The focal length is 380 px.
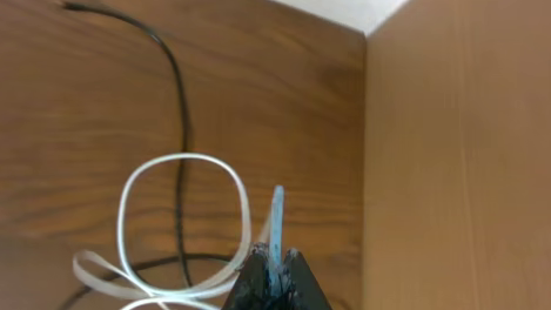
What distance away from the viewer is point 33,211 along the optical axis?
0.364 m

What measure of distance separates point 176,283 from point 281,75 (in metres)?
0.290

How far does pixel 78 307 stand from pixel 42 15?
0.309 metres

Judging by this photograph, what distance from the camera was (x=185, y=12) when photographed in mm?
479

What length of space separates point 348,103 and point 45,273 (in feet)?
1.376

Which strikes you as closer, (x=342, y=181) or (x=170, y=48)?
(x=170, y=48)

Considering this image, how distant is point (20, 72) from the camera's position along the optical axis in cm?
38.7

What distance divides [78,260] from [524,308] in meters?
0.394

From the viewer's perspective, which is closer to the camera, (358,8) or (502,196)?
(502,196)

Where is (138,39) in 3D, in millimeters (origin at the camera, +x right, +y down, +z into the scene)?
(-163, -137, 446)

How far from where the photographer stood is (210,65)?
1.563ft

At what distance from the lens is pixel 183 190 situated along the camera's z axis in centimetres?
42.6

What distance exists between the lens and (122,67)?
431 mm

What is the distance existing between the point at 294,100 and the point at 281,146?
0.069m

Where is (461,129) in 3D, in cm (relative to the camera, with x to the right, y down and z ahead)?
(18.8, -2.6, 38.8)

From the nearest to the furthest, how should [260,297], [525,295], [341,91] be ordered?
[260,297] < [525,295] < [341,91]

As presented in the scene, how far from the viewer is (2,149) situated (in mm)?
365

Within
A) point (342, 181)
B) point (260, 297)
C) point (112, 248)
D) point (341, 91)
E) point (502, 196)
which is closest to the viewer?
point (260, 297)

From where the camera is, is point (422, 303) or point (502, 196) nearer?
point (502, 196)

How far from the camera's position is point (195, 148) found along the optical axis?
44.3cm

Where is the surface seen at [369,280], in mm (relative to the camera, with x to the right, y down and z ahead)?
(118, 157, 482)

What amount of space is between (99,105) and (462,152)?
1.257 ft

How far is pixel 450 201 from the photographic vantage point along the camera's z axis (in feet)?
1.263
